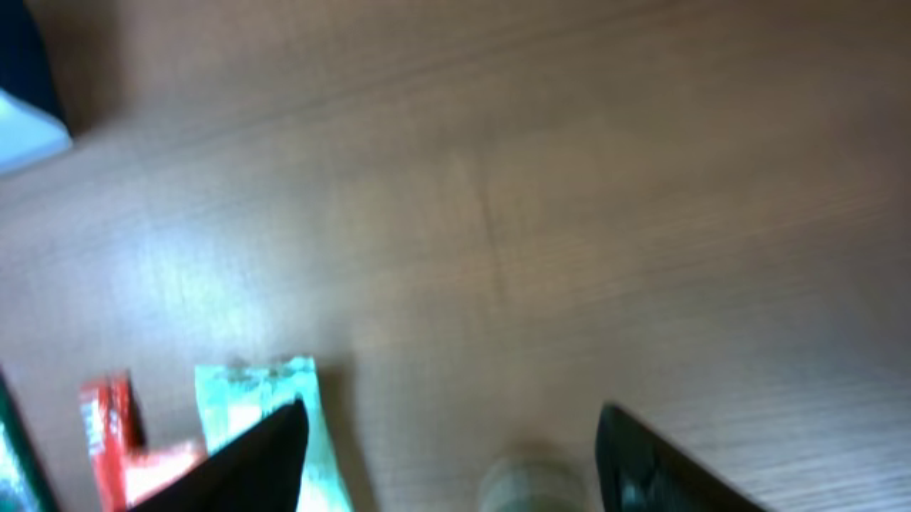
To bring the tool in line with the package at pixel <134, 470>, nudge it left.
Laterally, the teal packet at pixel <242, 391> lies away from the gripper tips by 5 inches left.
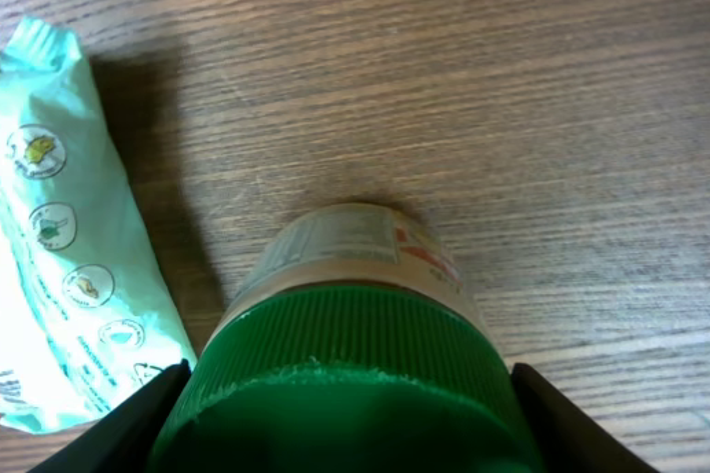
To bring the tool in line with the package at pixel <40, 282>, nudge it left.
